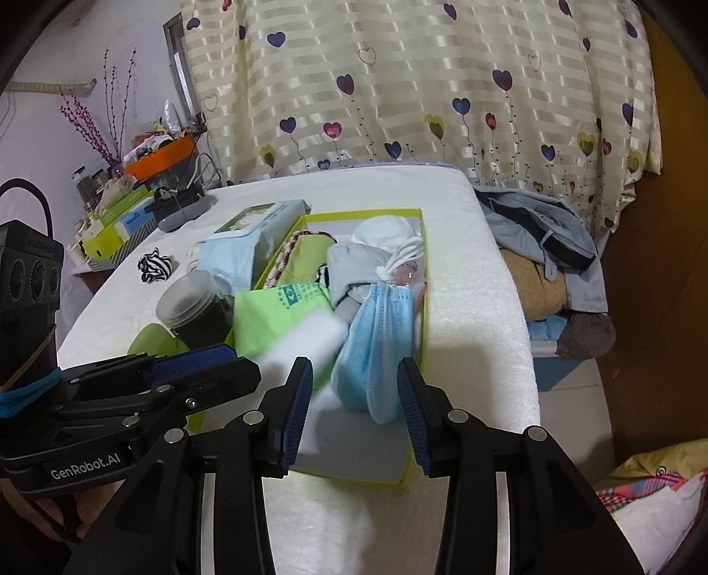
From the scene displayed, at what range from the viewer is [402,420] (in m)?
0.17

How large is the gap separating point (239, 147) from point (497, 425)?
82.7 centimetres

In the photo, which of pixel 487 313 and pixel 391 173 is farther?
pixel 391 173

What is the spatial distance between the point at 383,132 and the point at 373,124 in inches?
1.70

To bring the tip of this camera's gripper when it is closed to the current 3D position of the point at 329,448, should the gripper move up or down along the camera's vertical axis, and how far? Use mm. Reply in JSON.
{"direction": "down", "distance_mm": 65}

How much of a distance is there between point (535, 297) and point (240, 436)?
0.59 m

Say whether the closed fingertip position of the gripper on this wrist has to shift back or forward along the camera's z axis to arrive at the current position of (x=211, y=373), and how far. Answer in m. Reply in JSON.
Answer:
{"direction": "back", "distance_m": 0.020}

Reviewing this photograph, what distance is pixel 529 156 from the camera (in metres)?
0.59

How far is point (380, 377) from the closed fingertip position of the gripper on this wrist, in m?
0.03

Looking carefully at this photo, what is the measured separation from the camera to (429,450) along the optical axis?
0.225 feet

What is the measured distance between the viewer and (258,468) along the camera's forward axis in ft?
0.21

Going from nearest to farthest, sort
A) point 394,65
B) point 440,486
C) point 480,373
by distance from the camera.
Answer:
point 440,486 → point 480,373 → point 394,65

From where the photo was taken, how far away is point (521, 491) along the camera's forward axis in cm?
4.9

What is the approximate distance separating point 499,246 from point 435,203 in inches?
10.40

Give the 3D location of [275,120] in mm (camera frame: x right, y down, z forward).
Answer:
(-212, -485, 616)

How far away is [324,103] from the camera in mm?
604

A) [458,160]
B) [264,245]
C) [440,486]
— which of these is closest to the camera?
[440,486]

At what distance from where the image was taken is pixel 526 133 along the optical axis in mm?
543

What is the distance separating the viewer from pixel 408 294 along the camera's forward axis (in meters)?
0.16

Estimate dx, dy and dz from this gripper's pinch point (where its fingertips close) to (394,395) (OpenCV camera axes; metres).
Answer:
(0.024, 0.021, 0.022)

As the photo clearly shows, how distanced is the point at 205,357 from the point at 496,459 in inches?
5.99

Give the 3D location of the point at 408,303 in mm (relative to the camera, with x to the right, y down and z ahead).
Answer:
(34, 4, 163)

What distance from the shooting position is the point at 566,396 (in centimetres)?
70.2

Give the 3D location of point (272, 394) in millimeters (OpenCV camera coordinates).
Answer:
(-28, 35, 90)

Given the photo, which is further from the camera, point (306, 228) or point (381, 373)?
point (306, 228)

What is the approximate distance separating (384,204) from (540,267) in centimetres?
37.8

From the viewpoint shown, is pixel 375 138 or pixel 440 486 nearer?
pixel 440 486
